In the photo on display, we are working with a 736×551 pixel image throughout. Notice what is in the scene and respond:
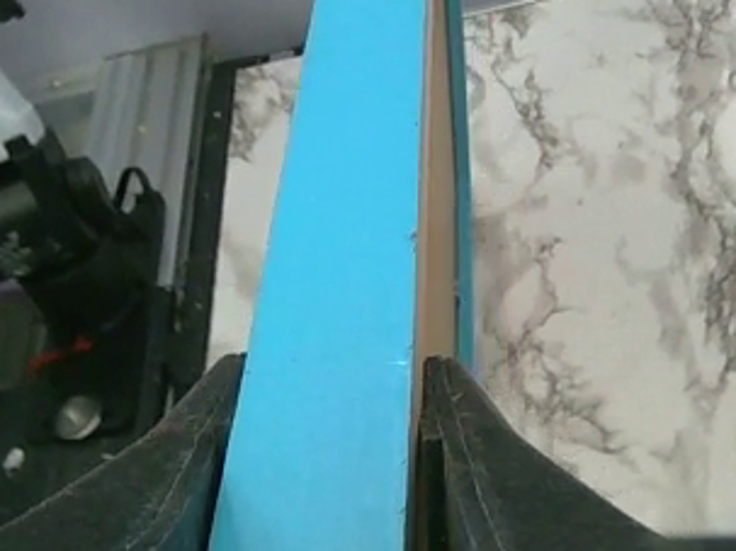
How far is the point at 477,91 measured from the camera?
2.235 feet

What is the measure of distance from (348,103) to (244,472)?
6.2 cm

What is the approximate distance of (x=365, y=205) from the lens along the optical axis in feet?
0.419

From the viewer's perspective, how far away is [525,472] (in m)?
0.094

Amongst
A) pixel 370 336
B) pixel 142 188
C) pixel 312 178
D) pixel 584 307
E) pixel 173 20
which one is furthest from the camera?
pixel 173 20

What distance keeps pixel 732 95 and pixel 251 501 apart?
58.9 cm

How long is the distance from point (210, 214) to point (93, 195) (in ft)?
0.451

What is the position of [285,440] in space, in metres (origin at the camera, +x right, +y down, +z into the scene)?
(-0.009, 0.018, 0.104)

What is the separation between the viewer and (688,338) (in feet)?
1.661

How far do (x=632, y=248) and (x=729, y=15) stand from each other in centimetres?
22.6

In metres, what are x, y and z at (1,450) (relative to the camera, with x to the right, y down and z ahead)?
(-0.219, 0.105, 0.576)

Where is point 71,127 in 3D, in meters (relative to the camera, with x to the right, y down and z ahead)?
(-0.243, -0.122, 0.782)

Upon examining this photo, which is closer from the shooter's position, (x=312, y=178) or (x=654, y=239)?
(x=312, y=178)

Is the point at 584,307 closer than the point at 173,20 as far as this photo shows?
Yes

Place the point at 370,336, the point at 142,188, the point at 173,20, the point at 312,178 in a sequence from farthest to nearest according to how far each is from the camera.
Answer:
the point at 173,20, the point at 142,188, the point at 312,178, the point at 370,336

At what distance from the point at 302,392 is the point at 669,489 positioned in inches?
15.37

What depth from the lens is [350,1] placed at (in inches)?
6.38

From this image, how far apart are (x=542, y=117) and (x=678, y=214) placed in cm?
12.8

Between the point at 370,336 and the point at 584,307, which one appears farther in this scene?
the point at 584,307

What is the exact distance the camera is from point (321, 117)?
141 mm

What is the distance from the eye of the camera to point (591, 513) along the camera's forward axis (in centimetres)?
8.3

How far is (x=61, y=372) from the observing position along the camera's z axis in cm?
59.7

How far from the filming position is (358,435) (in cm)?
10.3
